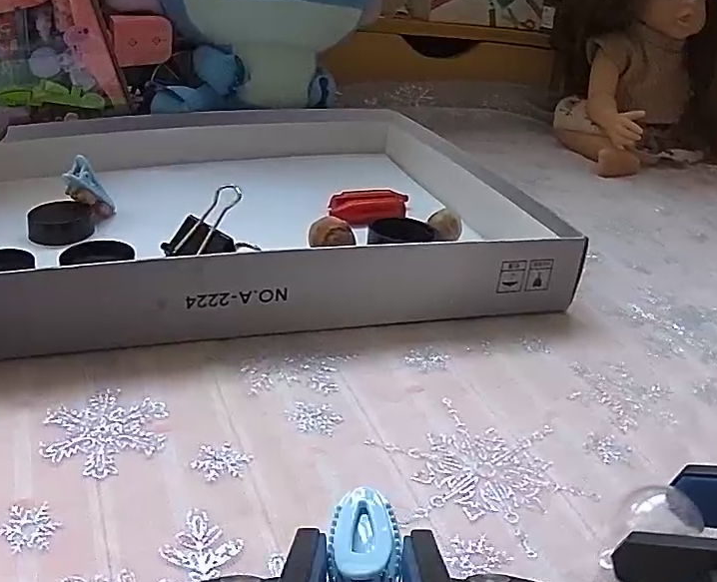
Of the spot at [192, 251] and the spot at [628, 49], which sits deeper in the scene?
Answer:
the spot at [628, 49]
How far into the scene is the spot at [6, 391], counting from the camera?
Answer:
23.1 cm
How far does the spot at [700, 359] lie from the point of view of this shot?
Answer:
30.0 cm
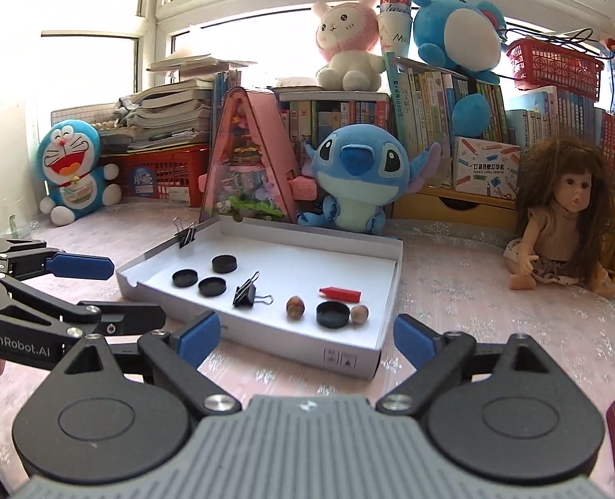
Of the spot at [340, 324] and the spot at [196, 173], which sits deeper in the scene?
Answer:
the spot at [196, 173]
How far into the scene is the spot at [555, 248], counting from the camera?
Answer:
34.7 cm
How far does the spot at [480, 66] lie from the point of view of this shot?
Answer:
44.5 cm
